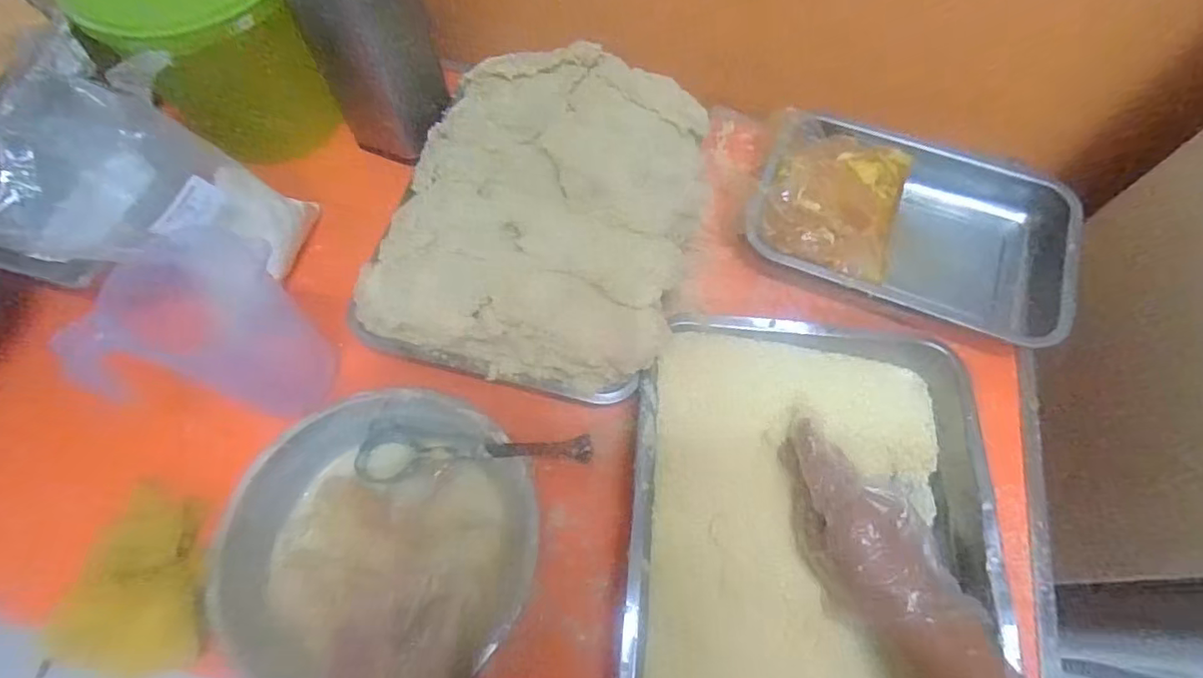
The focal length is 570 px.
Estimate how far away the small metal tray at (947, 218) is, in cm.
63.7
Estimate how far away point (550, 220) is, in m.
0.517
